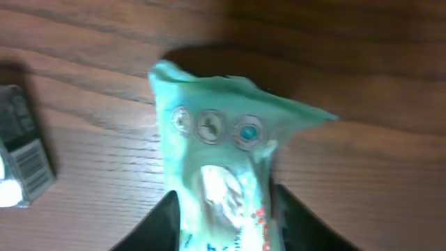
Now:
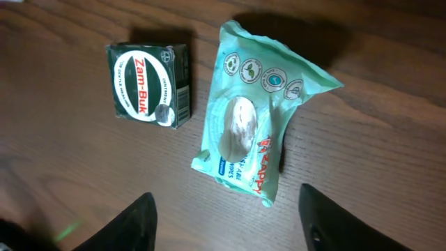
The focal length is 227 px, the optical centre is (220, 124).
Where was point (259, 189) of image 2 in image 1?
out of view
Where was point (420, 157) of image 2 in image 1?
[320, 170]
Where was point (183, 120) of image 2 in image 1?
[41, 188]
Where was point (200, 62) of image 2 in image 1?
[46, 105]
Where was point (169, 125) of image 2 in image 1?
[13, 204]
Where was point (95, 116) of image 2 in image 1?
out of view
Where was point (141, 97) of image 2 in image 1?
out of view
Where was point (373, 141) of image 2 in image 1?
[275, 163]
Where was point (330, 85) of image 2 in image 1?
moved
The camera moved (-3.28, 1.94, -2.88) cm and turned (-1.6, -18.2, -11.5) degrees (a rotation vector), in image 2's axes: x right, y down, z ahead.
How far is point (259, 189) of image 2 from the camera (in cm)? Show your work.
In image 1: out of view, so can't triangulate
Depth by eye ≈ 15.4 cm
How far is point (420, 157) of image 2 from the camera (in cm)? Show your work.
In image 1: (320, 170)
Lens distortion: small
Without the rotation = (320, 170) rotated by (1.6, 18.2, 11.5) degrees = (408, 204)
Shift in y = 204 - 157 = 47 px
Pixels from centre = 204 - 124 = 80 px
Depth = (focal length × move down - pixels from centre × move ahead) / shift = (227 × 1.94 - 80 × (-2.88)) / 47 = (440.38 - (-230.4)) / 47 = 670.78 / 47 = 14.3 cm
